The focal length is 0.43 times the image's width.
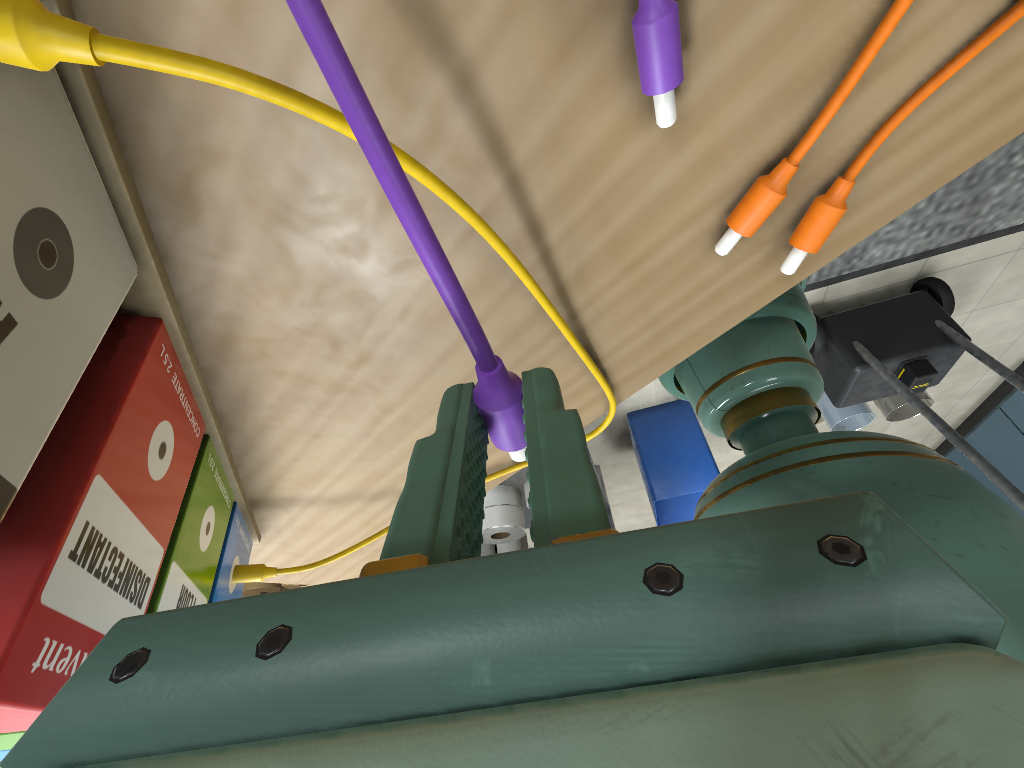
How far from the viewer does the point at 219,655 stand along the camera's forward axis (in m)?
0.060

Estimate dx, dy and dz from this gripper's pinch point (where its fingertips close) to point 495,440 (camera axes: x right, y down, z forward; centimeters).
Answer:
(-0.3, 1.3, 0.0)

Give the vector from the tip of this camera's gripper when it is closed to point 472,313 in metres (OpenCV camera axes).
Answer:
(-0.007, -0.024, -0.036)

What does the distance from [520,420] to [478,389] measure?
0.017 meters

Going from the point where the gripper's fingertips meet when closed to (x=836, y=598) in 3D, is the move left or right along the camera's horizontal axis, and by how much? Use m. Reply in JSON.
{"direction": "right", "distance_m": 0.037}

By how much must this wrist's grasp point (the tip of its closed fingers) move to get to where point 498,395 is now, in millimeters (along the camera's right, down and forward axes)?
(-1, -3, -17)

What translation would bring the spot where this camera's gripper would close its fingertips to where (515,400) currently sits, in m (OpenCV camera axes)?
(0.004, -0.001, -0.015)

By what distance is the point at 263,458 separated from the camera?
0.388 m

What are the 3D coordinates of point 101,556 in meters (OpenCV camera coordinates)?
(-0.182, 0.076, 0.204)

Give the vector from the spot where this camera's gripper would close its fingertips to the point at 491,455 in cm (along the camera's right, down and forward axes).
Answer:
(-1.7, 6.1, 27.8)

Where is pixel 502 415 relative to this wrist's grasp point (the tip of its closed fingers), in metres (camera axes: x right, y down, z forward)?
(0.000, 0.003, -0.014)

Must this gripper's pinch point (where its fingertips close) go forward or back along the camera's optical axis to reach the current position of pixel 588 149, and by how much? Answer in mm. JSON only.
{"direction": "forward", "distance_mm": 55}

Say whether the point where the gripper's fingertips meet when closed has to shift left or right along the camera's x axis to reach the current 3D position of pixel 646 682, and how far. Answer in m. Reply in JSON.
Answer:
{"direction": "right", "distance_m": 0.016}

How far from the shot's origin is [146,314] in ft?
0.795

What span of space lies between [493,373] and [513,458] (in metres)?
0.049

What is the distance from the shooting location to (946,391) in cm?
226.5

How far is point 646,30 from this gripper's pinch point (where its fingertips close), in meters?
0.139

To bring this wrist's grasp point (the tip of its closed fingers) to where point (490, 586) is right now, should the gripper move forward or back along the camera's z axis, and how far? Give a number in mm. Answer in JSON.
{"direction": "back", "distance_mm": 92}

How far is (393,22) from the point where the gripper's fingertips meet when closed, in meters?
0.140

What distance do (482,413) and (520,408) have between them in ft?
0.038
